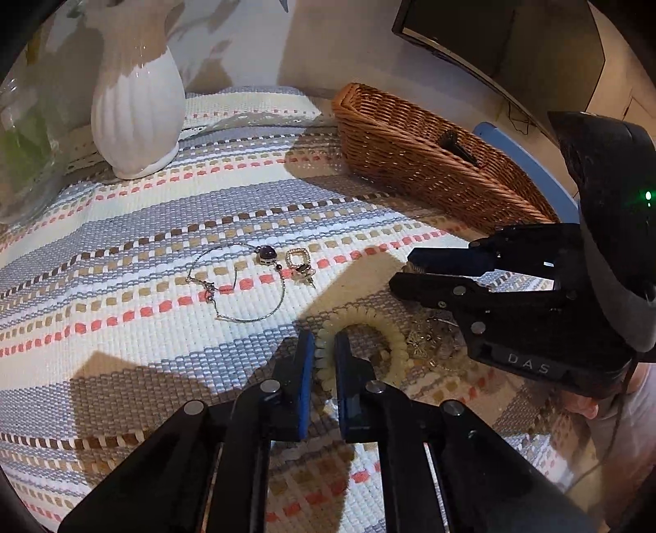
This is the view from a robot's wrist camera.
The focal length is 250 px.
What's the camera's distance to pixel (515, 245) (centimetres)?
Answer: roughly 12.4 cm
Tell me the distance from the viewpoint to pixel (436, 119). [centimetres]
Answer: roughly 28.2 cm
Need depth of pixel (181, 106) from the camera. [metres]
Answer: roughly 0.161 m
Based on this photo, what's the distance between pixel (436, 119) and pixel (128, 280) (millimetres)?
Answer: roughly 389 mm
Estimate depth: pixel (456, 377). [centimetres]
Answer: roughly 13.5 cm
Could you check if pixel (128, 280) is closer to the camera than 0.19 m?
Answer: yes
